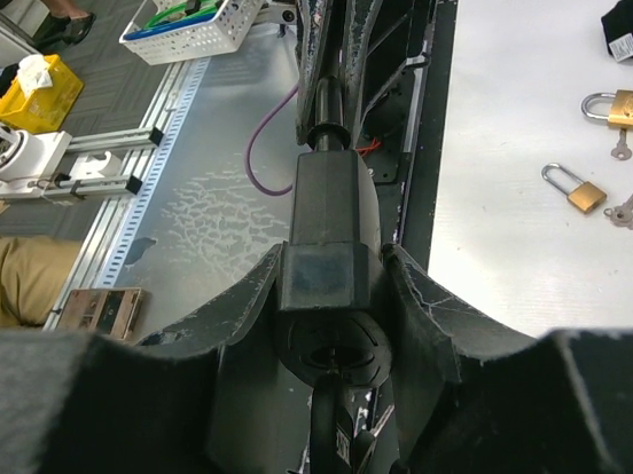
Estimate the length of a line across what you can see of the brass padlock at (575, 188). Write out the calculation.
Actual size ≈ 7.6 cm
Edge pixels: (545, 167), (598, 205)
Size in the image = √((598 − 545)² + (205 − 167)²) = 65 px
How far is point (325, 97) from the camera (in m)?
0.151
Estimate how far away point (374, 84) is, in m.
0.194
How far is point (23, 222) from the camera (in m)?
2.483
